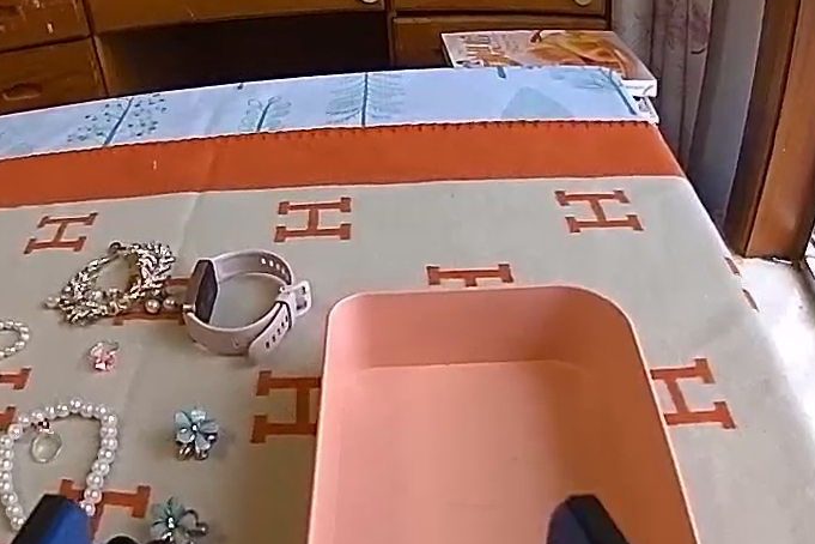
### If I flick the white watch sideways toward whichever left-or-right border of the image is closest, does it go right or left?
left

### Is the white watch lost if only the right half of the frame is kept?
yes

